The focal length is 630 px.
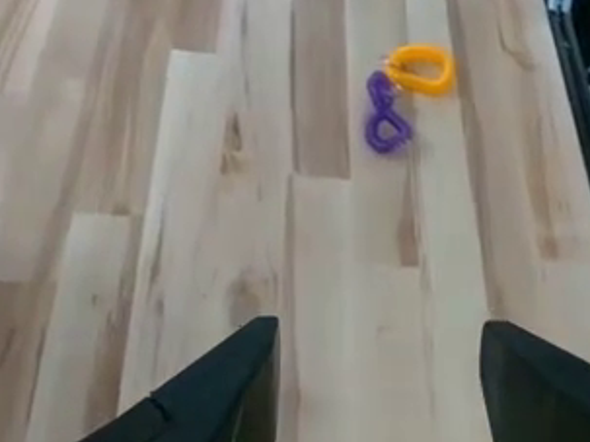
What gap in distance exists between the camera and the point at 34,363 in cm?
34.8

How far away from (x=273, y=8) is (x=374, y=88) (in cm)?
11.8

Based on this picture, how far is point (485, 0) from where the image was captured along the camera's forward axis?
551 millimetres

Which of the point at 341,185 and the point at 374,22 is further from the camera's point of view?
the point at 374,22

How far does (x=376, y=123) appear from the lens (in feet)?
1.49

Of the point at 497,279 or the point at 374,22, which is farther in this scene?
the point at 374,22

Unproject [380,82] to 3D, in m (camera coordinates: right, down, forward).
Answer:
(0.063, -0.100, 0.460)

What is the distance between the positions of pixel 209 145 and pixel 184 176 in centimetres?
3.0

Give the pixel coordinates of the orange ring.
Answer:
(421, 71)

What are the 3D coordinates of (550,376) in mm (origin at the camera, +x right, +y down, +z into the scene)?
(33, 20, 79)

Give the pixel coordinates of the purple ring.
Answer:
(376,113)

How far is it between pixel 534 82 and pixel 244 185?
0.849ft

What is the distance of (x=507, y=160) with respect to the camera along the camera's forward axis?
18.27 inches

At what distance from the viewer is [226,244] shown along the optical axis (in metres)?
0.40

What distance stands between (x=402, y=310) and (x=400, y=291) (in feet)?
0.04

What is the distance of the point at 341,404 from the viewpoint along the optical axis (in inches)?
14.09

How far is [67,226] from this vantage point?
39.2 centimetres

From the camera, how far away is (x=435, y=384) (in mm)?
371

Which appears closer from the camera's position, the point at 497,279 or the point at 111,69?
the point at 497,279
